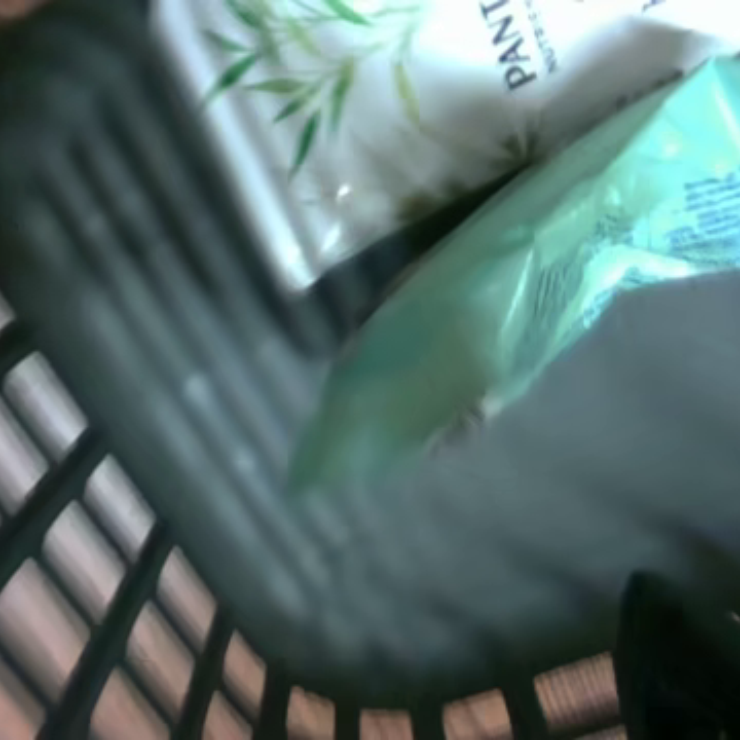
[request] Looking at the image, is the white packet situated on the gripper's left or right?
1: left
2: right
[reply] 2
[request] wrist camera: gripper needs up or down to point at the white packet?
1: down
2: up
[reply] 2
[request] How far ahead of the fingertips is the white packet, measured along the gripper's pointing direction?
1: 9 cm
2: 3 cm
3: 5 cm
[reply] 1
